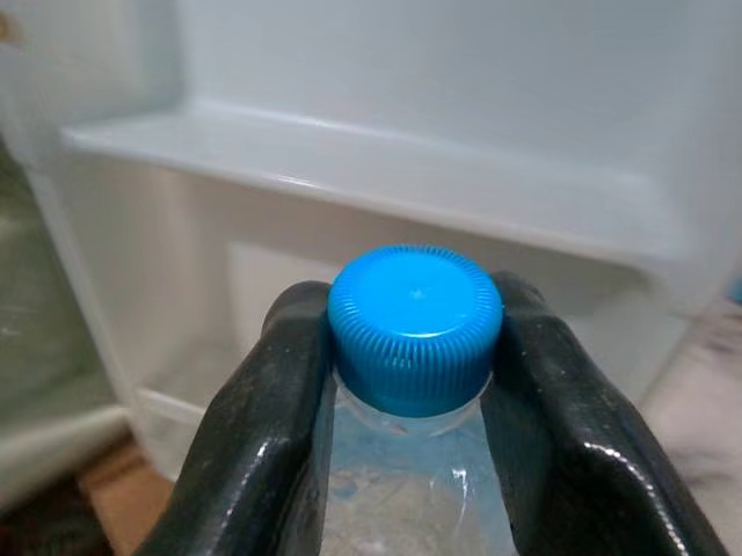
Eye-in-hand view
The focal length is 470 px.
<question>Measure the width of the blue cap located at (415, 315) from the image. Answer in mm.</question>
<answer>Roughly 28 millimetres</answer>
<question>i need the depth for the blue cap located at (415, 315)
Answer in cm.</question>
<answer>Roughly 7.5 centimetres</answer>
